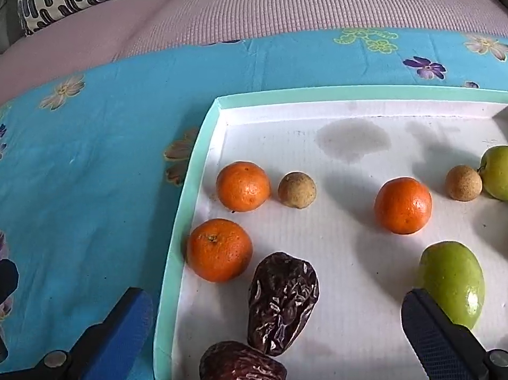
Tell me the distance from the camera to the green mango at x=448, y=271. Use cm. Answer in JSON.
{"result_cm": 14.7}

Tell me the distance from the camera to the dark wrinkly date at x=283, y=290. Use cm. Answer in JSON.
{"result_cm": 15.9}

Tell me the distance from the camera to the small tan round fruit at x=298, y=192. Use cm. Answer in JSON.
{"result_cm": 20.6}

